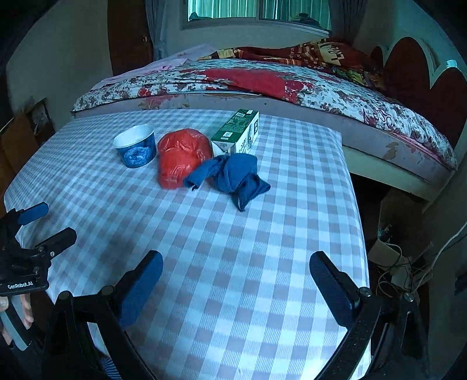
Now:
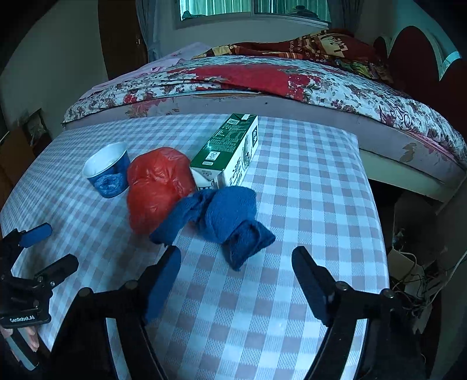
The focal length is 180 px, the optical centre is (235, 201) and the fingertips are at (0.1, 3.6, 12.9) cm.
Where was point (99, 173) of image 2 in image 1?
[132, 145]
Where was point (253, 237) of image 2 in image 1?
[255, 184]
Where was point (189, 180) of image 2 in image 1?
[208, 151]
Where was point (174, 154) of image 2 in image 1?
[196, 133]
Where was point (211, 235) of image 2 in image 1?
[227, 183]
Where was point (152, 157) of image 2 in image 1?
[180, 133]
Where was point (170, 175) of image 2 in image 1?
[194, 147]
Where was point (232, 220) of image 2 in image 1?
[241, 172]
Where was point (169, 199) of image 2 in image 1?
[194, 162]
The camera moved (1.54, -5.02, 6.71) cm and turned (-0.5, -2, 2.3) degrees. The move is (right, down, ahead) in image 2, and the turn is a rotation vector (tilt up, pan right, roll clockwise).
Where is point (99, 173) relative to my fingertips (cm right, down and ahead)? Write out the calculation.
Match in image 1: (132, 145)
Lens distortion: too large to triangulate
Depth by eye: about 18.1 cm
Right of the camera: about -17.5 cm
Down from the camera: about -3.6 cm
From the fingertips = (right, down, depth) - fingertips = (-17.5, -3.6, 18.1) - (0.1, 3.6, 12.9) = (-17.6, -7.2, 5.2) cm
Between the fingers? no
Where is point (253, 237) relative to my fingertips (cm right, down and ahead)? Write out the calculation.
Match in image 1: (255, 184)
Lens distortion: small
Without the rotation = (255, 184) rotated by (0.5, 2, -2.3) degrees = (261, 181)
Disparity in y = 181 - 237 = -56 px
Pixels from centre = 181 - 201 = -20 px
Depth = (focal length * move down - pixels from centre * move ahead) / disparity = (180 * (-5.02) - (-20) * 6.71) / (-56) = (-903.6 - (-134.2)) / (-56) = -769.4 / (-56) = 13.7 cm
Right of the camera = (x - centre x) * depth / focal length = (253 - 235) * 13.7 / 180 = 1.4 cm
Down from the camera = (y - centre y) * depth / focal length = (237 - 201) * 13.7 / 180 = 2.7 cm
From the fingertips = (right, down, depth) - fingertips = (1.4, 2.7, 13.7) - (0.1, 3.6, 12.9) = (1.3, -0.9, 0.8) cm
Between the fingers? maybe
